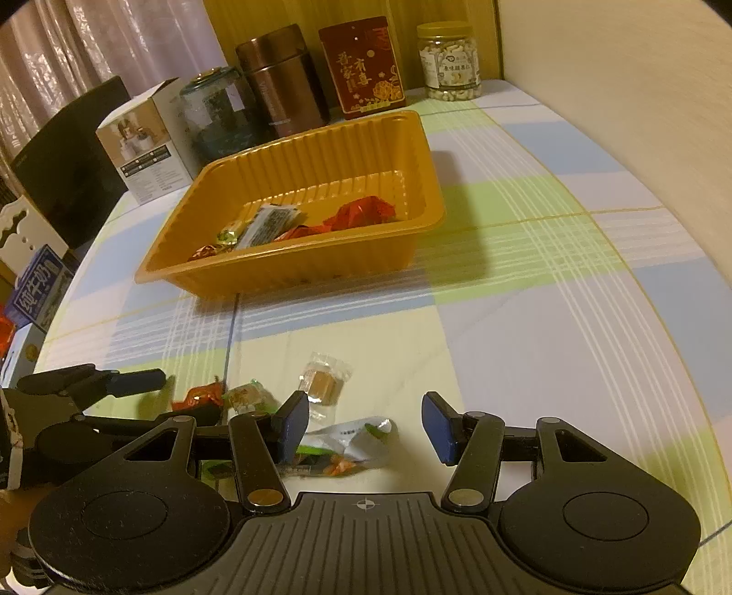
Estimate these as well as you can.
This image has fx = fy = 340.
Q1. Which lies at the greater depth: the surface at (207,310) or the pouch at (352,442)?
(1) the surface at (207,310)
(2) the pouch at (352,442)
A1. 1

Q2. How far away does the red crinkled packet at (362,213) sit from the point where this was shot?
(1) 127.5 centimeters
(2) 27.9 centimeters
(3) 59.7 centimeters
(4) 272.4 centimeters
A2. 2

Q3. Is the grey printed sachet at (270,224) in excess of 10 centimeters from the lens?
(1) Yes
(2) No
A3. 1

Q4. Which is farther out, the surface at (236,355) or the surface at (269,67)?
(1) the surface at (269,67)
(2) the surface at (236,355)
A4. 1

Q5. How far is the surface at (479,110) from where the picture was taken?
(1) 62.9 centimeters
(2) 44.7 centimeters
(3) 125.1 centimeters
(4) 88.7 centimeters
A5. 2

Q6. Distance of the surface at (261,319) from the lens?
(1) 28.4 centimeters
(2) 14.1 centimeters
A6. 1

